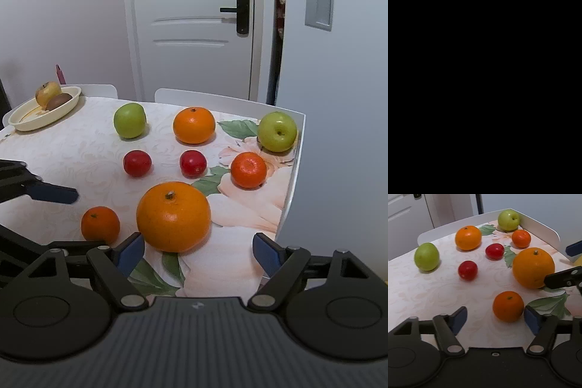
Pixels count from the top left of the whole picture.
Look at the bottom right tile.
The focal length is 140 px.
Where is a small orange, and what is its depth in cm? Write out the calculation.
Position in the image: (508, 306)
Endpoints: (494, 314), (522, 299)
Size in the image = √((522 − 494)² + (314 − 299)²) = 32 px
True size ≈ 3.5 cm
Distance from the camera = focal length × true size ÷ size in the image = 140 × 3.5 ÷ 32 = 15.3 cm
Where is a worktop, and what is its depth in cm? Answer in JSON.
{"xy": [404, 297], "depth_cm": 20.6}
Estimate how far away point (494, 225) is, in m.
0.362
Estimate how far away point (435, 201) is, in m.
0.942
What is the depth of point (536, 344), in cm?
6.5
